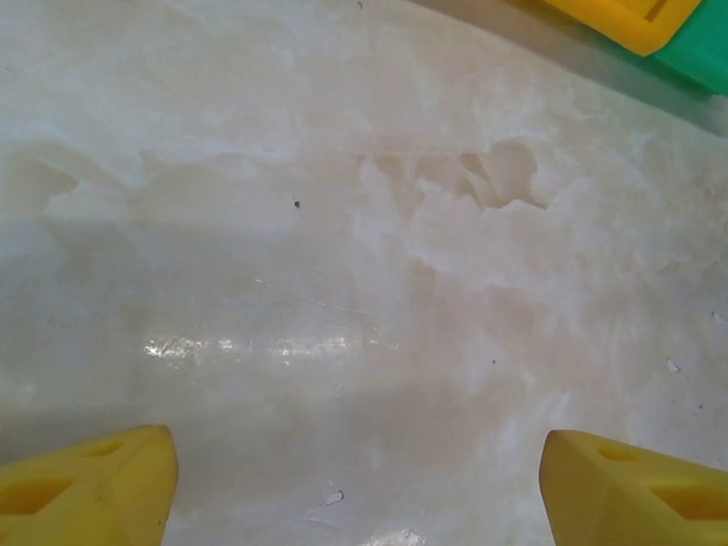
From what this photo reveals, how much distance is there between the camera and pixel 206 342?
12.4cm

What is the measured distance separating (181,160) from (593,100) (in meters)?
0.19

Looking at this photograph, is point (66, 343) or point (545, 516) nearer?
point (66, 343)

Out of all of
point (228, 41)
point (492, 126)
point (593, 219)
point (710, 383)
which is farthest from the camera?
point (710, 383)

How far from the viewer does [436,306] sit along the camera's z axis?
0.16 metres

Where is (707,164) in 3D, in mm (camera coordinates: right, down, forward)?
(189, -60, 269)

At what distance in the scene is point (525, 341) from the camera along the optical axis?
0.18 metres

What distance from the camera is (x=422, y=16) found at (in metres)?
0.17

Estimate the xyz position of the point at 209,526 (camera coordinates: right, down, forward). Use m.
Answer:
(-0.038, 0.063, 0.119)

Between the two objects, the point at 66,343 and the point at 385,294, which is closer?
the point at 66,343

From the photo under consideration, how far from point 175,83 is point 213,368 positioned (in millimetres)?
75

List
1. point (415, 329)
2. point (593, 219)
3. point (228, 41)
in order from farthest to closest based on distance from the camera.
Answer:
point (593, 219) > point (415, 329) > point (228, 41)

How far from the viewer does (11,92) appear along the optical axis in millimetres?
108

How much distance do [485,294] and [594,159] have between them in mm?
93

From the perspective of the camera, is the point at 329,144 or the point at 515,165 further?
the point at 515,165

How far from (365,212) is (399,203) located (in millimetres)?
13

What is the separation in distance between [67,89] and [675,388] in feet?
0.86

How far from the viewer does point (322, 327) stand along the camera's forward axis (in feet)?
0.46

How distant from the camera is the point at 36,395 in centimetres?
10.4

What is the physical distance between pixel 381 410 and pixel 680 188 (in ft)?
0.68

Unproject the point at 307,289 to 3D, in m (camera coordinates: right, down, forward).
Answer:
(-0.016, 0.005, 0.139)

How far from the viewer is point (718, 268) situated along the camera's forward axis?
0.26 m

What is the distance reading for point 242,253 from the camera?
0.13m
